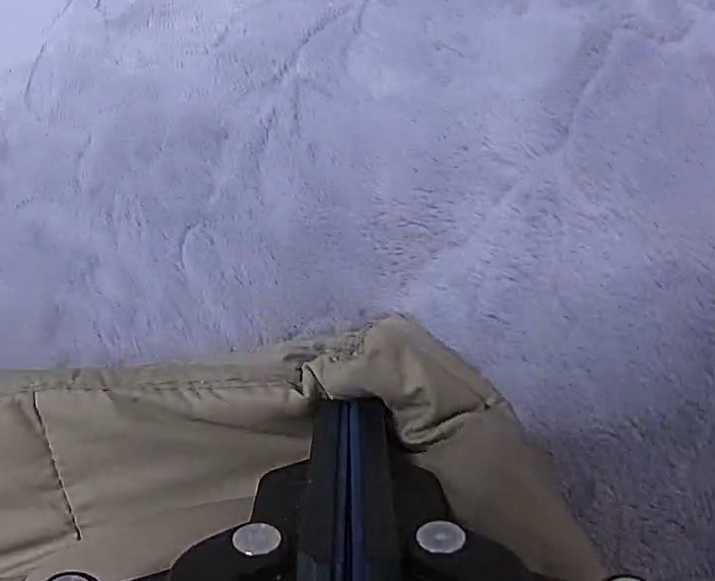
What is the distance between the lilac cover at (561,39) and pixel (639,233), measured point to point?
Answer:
approx. 1.9in
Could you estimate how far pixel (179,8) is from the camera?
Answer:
approx. 6.2in
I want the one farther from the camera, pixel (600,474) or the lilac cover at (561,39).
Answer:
the lilac cover at (561,39)
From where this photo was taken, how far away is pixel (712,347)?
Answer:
approx. 3.8in
